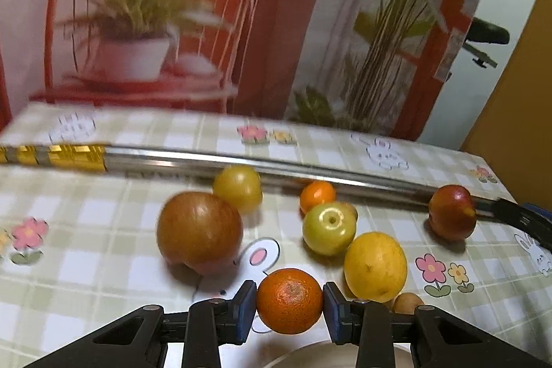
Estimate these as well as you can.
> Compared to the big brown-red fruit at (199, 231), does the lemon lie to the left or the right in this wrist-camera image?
Right.
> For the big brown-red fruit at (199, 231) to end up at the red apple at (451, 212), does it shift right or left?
Right.
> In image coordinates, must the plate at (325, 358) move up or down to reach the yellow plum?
Up.
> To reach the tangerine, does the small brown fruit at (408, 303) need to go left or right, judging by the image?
Left.
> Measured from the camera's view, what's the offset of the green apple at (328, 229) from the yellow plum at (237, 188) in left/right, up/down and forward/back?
7.7 cm right, 3.5 cm down, 0.6 cm back.
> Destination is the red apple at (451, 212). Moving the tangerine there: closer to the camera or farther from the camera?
Farther.
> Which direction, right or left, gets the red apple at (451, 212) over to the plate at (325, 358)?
Left.
